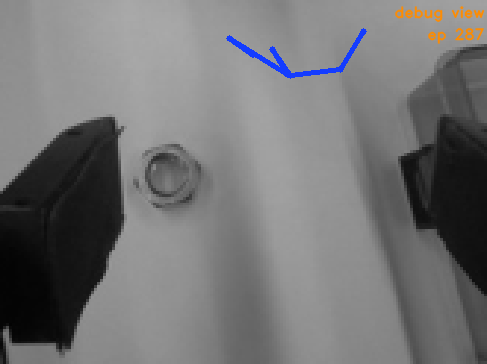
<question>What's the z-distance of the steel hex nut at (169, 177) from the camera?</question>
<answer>169 millimetres</answer>
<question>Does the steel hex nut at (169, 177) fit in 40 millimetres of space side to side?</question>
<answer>yes</answer>
